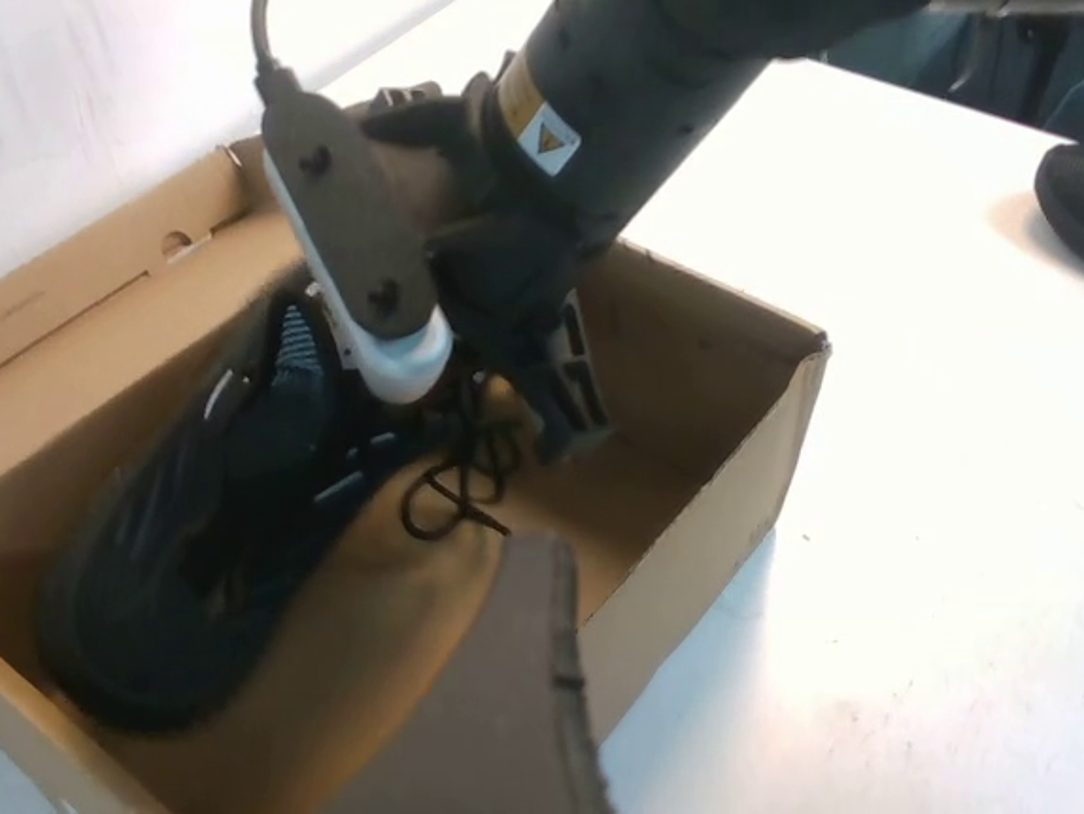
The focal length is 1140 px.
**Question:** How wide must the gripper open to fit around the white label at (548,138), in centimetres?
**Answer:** About 1.5 cm.

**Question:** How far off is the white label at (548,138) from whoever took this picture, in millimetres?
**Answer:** About 322 mm.

